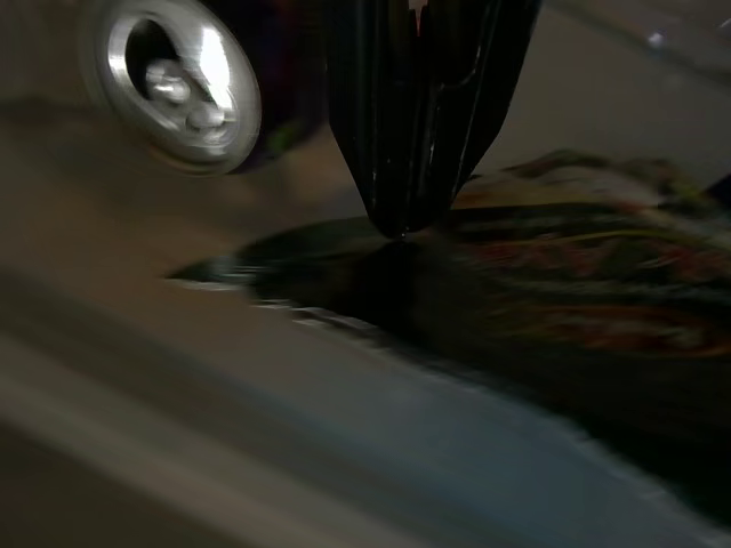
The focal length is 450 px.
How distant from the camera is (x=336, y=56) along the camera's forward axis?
2.55 inches

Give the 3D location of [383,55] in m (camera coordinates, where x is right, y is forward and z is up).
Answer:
(0.002, 0.063, 0.032)

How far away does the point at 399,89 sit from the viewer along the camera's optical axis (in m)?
0.067

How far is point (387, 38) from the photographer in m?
0.062

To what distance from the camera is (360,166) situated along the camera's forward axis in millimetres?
78

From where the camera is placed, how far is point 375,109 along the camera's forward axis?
6.9 centimetres

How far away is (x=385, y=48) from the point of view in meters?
0.063

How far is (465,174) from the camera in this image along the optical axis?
0.262 feet

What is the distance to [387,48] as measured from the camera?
0.205ft

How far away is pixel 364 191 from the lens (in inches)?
3.25
